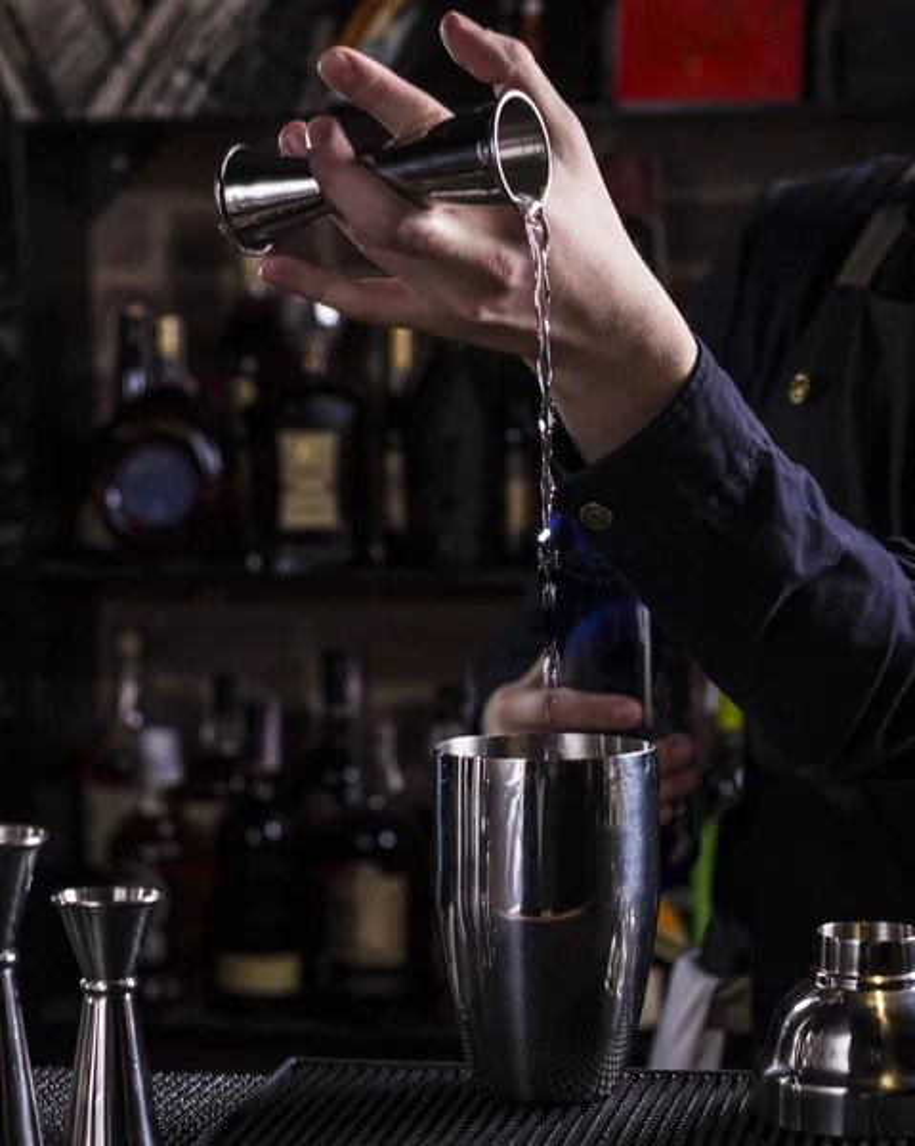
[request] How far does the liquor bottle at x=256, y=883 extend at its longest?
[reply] ~0.25m
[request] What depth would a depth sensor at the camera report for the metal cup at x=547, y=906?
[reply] ~1.20m
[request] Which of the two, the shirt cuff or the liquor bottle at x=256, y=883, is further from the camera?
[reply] the liquor bottle
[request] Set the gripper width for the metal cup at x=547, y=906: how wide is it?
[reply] ~0.09m
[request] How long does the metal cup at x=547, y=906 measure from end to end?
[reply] ~0.15m
